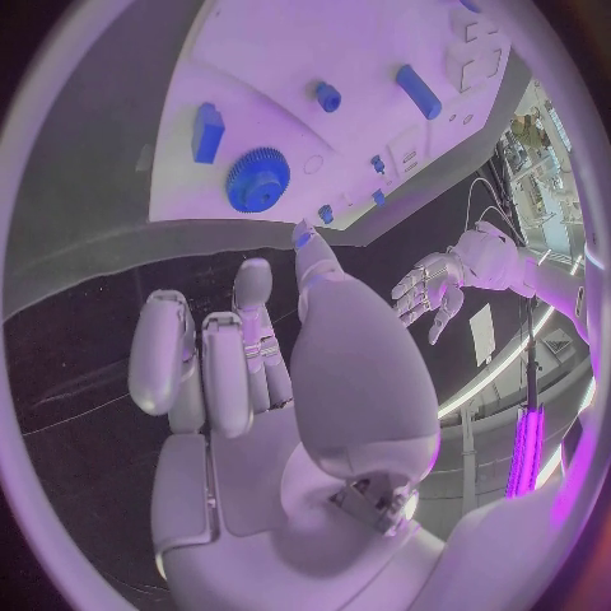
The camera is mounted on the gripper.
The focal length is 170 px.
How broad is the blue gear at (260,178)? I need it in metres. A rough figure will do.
0.06 m

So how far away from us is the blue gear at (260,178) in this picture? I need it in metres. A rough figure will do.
The camera is 0.13 m from the blue gear at (260,178).

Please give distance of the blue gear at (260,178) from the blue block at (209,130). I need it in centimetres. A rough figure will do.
About 6 cm.

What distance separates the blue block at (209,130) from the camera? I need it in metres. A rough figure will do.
Approximately 0.06 m.

